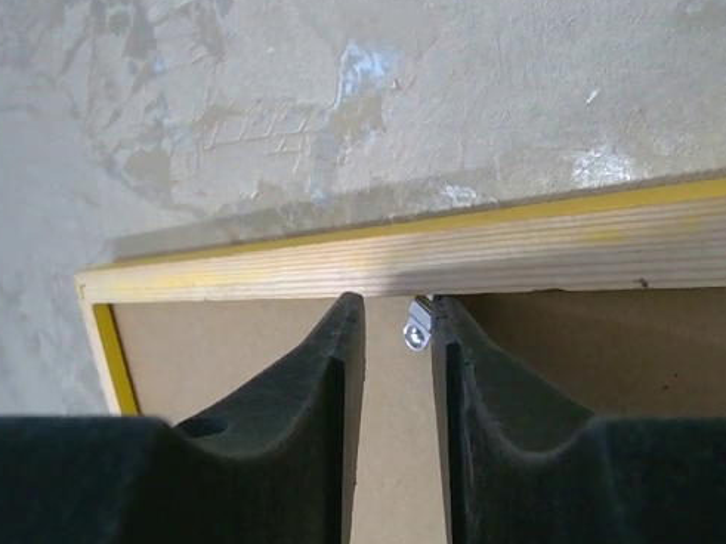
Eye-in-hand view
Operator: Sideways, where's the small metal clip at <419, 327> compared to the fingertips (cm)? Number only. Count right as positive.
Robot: 0.5
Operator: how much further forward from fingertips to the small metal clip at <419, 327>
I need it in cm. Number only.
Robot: 0.7
